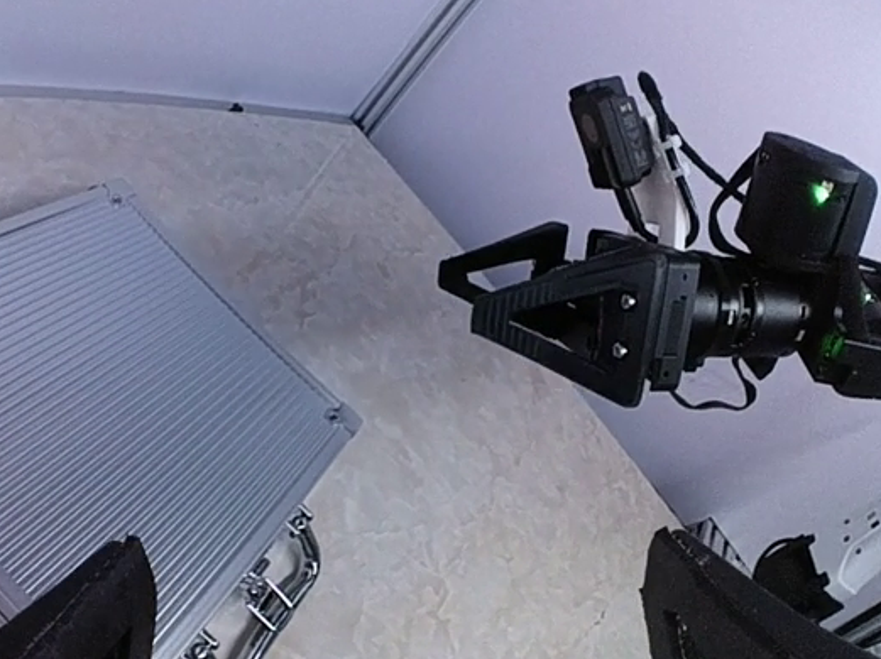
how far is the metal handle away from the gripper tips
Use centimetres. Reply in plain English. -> 22.7 centimeters away.
